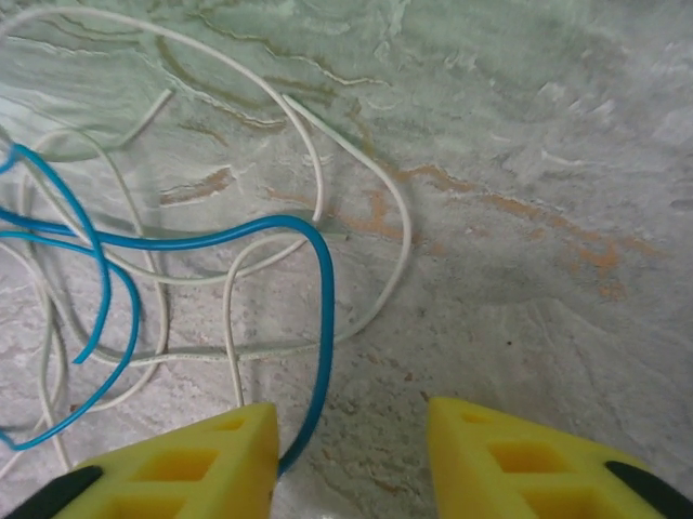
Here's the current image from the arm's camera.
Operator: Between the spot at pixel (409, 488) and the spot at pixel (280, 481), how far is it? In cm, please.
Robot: approx 3.2 centimeters
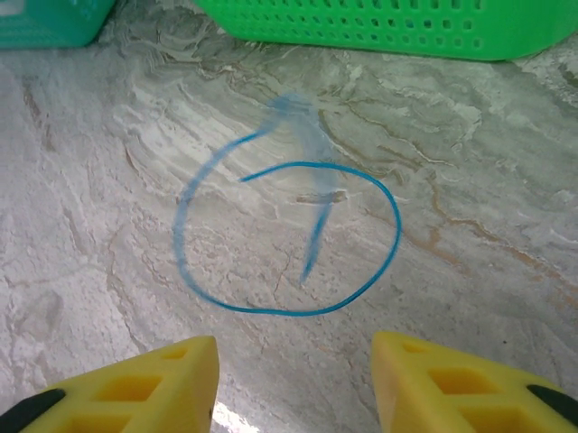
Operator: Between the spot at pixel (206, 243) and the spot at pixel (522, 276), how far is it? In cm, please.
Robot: approx 13.8 centimeters
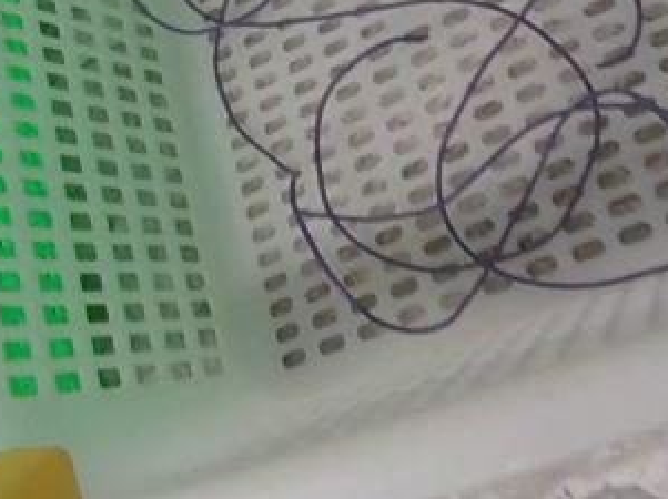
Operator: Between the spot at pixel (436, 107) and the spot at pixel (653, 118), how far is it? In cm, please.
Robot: approx 7.6 centimeters
